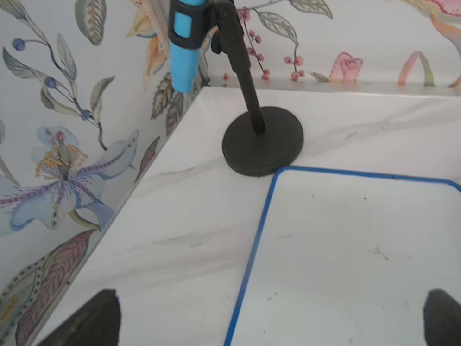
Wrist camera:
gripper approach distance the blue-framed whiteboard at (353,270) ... 5.6 in
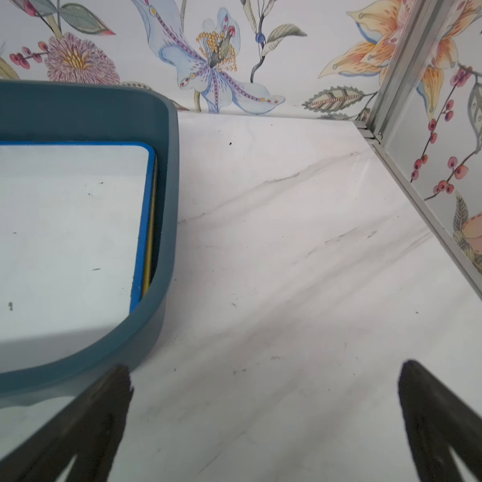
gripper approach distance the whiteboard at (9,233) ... 4.6 in
